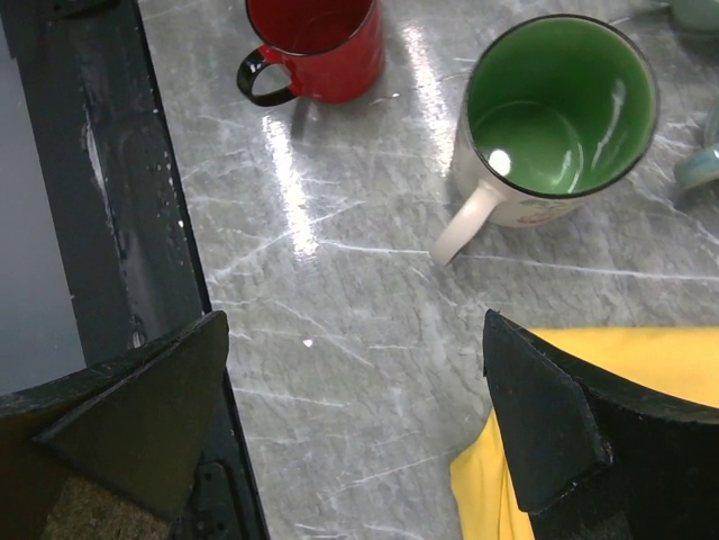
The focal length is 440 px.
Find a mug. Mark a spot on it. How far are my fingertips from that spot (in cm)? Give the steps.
Where the fingertips would meet: pixel (352, 322), depth ≈ 14.9 cm
Mug: pixel (557, 117), depth ≈ 32.8 cm
Ahead = object depth − fingertip depth = 32.8 − 14.9 = 17.9 cm
Right of the fingertips ≈ 14.7 cm
Down from the fingertips ≈ -13.1 cm
Distance = √(ahead² + right² + down²) = √(17.9² + 14.7² + (-13.1)²) = 26.6 cm
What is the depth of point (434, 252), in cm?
27.6
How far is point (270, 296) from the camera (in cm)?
36.2
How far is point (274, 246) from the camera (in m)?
0.364
